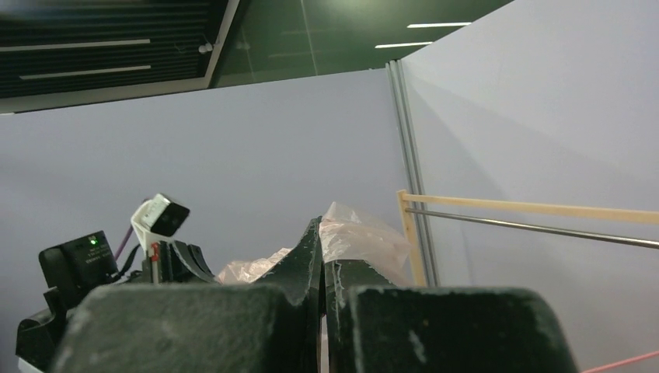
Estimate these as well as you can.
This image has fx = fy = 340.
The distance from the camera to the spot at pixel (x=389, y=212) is 944 mm.
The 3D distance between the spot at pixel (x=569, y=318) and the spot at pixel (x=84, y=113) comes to 1057 mm.
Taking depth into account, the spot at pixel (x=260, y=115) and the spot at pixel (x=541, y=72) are 578 mm apart.
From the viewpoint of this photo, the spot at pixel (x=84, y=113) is 678 mm away.
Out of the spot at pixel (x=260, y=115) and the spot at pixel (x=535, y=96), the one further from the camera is the spot at pixel (x=260, y=115).
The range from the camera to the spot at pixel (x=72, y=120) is 671 mm.
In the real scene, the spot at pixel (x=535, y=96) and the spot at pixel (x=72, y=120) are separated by 888 mm, point to point.
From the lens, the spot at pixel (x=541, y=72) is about 573 mm away.
